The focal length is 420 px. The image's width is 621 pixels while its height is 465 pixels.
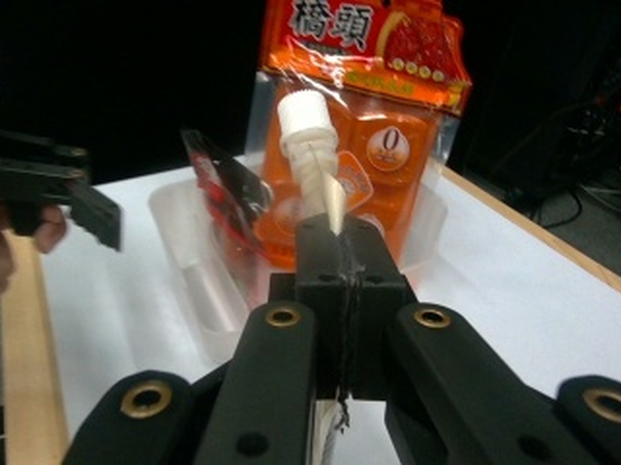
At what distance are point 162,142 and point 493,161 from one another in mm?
1162

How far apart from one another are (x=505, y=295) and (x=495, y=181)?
51.61 inches

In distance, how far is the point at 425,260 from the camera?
0.386 metres

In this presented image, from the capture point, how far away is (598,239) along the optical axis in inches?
62.00

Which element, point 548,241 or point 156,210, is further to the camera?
point 548,241

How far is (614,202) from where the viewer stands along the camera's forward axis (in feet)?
5.739

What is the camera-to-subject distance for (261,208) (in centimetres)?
26.4

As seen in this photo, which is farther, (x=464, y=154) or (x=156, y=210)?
(x=464, y=154)

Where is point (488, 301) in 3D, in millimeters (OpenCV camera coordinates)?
(170, 66, 413)

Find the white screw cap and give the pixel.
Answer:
(307,117)

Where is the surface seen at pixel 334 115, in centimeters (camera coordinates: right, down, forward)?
(2.1, -10.2, 36.9)

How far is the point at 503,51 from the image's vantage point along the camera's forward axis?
136.5 centimetres

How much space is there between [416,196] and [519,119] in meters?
1.270

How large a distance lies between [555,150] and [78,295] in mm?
1603

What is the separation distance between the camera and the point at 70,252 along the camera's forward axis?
0.417m

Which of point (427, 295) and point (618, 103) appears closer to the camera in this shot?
point (427, 295)

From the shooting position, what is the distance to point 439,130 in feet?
1.228

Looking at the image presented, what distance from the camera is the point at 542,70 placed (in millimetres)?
1358
